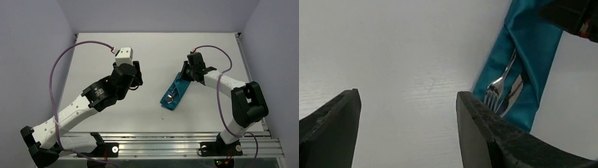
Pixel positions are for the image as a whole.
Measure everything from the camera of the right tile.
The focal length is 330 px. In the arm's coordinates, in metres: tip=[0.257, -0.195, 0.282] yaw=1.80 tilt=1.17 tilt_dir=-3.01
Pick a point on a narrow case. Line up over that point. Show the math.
Narrow case: pixel (528, 49)
Spot straight below the gripper: (368, 132)
Error right in the image ≈ 0.216 m
Error up in the image ≈ 0.113 m
Image right, in the arm's axes = (cos(yaw), sin(yaw)) = (cos(1.80), sin(1.80)) = (-0.227, 0.974)
Image up, in the arm's axes = (-sin(yaw), cos(yaw)) = (-0.974, -0.227)
Move = error right × image right + error up × image up = 0.216 × (-0.227, 0.974) + 0.113 × (-0.974, -0.227) = (-0.159, 0.185) m
New position = tip + move = (0.257, -0.195) + (-0.159, 0.185) = (0.098, -0.010) m
Distance to move = √((-0.159)² + 0.185²) = 0.244 m
Lined up before the move (within 0.02 m)? 0.244 ≥ 0.02, so no
